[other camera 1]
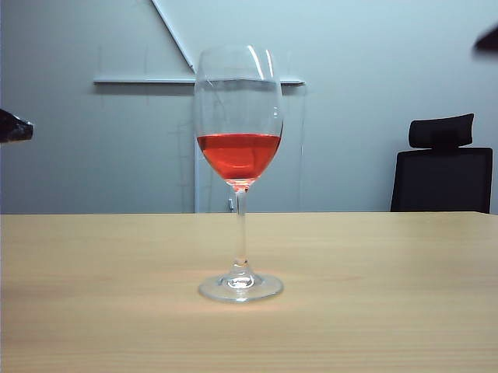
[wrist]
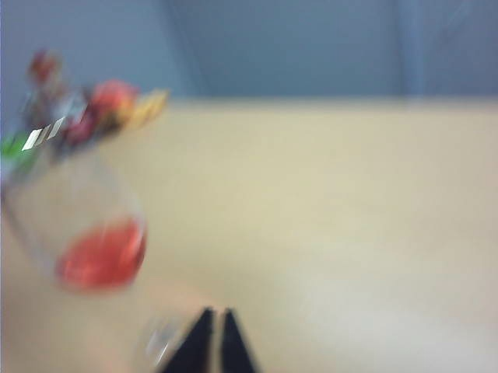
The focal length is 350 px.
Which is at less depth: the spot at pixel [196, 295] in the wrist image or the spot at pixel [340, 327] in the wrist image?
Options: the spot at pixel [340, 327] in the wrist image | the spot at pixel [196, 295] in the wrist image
the spot at pixel [340, 327] in the wrist image
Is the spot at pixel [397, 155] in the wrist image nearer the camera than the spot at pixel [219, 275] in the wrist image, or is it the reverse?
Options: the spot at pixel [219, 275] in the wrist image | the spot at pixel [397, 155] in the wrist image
the spot at pixel [219, 275] in the wrist image
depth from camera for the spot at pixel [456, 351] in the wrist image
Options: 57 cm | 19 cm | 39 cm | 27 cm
27 cm
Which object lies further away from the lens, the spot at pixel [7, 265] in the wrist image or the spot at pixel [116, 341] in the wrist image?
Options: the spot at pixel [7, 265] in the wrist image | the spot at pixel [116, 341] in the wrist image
the spot at pixel [7, 265] in the wrist image
